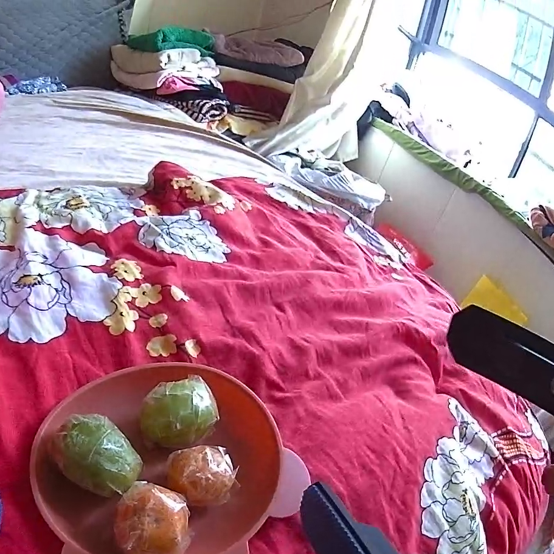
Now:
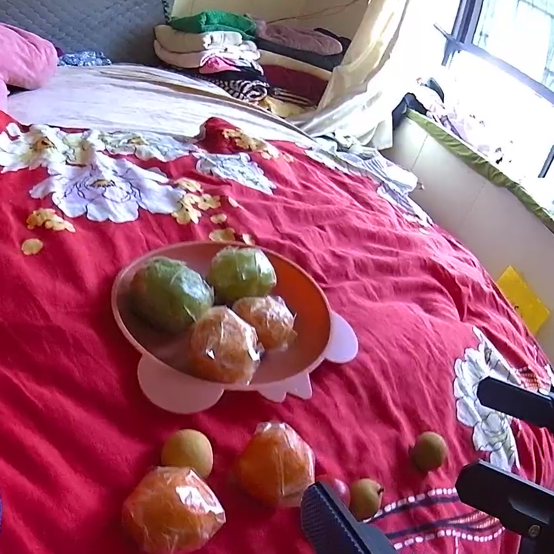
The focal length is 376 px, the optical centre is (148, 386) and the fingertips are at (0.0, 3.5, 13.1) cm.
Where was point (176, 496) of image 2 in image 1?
out of view
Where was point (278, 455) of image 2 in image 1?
out of view
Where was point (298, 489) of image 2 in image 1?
out of view
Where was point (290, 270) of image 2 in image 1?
[236, 394]
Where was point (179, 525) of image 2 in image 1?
out of view
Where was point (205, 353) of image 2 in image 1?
[127, 548]
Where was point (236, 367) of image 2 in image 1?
out of view
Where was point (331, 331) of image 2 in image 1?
[279, 477]
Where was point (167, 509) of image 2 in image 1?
out of view
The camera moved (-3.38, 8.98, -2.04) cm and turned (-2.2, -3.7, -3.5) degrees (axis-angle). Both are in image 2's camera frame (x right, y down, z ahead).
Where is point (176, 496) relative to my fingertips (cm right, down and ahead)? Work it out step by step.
Same point in image 1: out of view, so can't triangulate
Depth by eye ≈ 14.3 cm
Right of the camera = (x - centre x) × depth / focal length = (176 - 148) × 14.3 / 376 = 1.1 cm
Down from the camera = (y - centre y) × depth / focal length = (496 - 386) × 14.3 / 376 = 4.2 cm
From the fingertips = (right, down, depth) - fingertips = (1.1, 4.2, 14.3) - (0.0, 3.5, 13.1) = (1.1, 0.7, 1.2) cm
Is that point where the fingertips would close? maybe
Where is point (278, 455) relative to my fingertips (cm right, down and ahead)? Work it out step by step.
Same point in image 1: out of view, so can't triangulate
Depth by eye ≈ 16.7 cm
Right of the camera ≈ 6.1 cm
Down from the camera ≈ 3.2 cm
From the fingertips = (right, down, depth) - fingertips = (6.1, 3.2, 16.7) - (0.0, 3.5, 13.1) = (6.1, -0.3, 3.6) cm
Is that point where the fingertips would close? no
